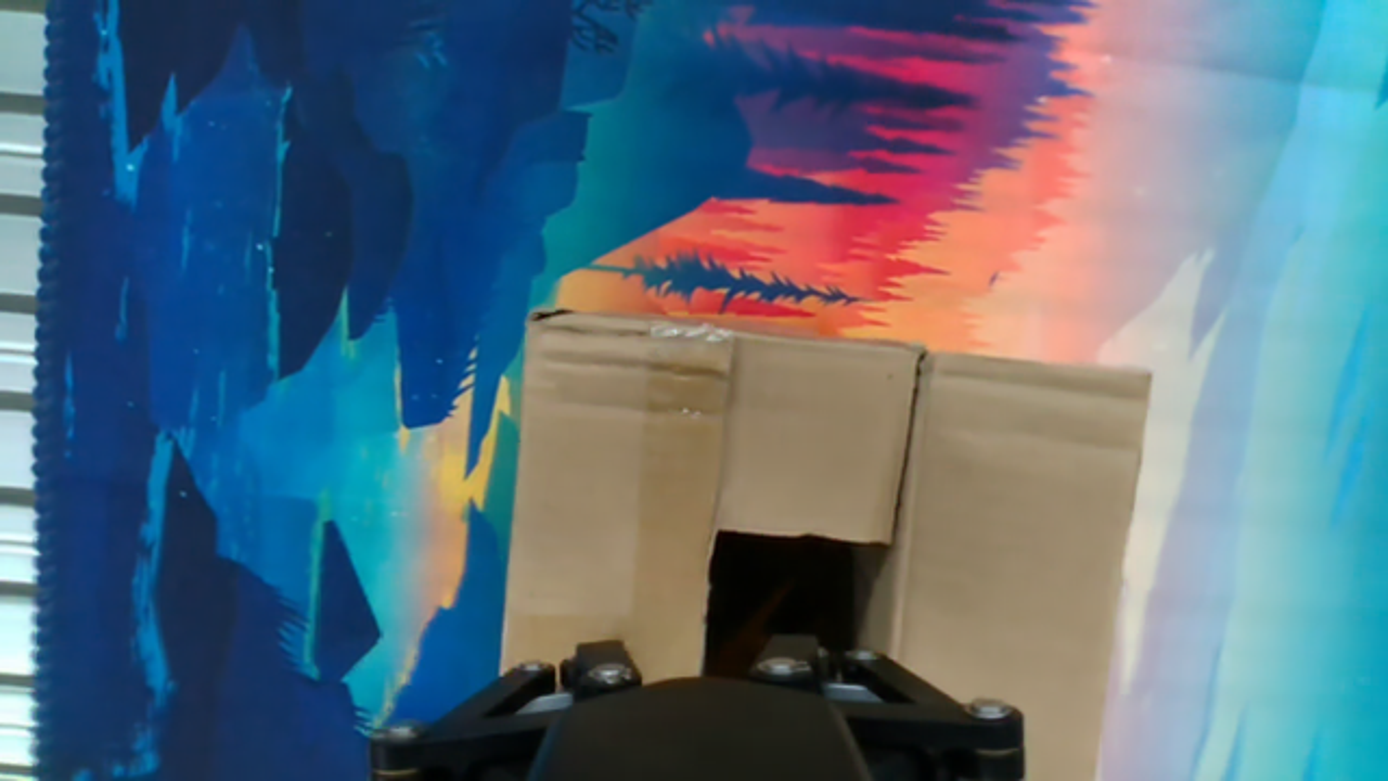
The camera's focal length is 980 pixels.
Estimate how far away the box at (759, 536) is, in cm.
23.2
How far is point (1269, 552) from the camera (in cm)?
42.0
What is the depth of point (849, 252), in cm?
40.2
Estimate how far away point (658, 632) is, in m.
0.233
